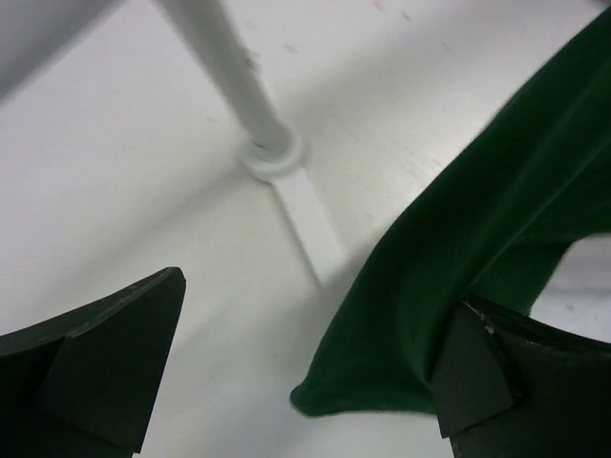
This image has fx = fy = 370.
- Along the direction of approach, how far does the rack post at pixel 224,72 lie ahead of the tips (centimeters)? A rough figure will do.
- 10 centimeters in the pointing direction.
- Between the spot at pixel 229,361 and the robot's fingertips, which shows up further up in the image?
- In the image, the robot's fingertips appear further up.
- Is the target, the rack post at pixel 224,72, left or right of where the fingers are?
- Looks like left.
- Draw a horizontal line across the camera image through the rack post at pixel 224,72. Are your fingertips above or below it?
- The fingertips appear below the rack post at pixel 224,72 in the camera image.
